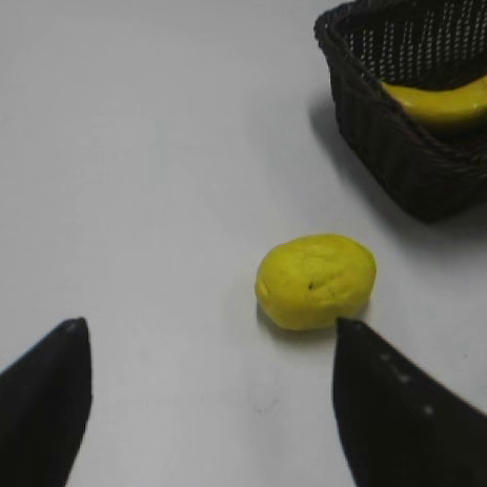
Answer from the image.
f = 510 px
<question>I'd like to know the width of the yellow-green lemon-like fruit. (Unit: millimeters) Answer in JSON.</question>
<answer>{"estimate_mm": 76}</answer>
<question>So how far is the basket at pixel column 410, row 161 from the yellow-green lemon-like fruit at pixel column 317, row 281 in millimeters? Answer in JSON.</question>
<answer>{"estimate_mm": 115}</answer>
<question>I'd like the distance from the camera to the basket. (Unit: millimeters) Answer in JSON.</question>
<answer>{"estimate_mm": 363}</answer>
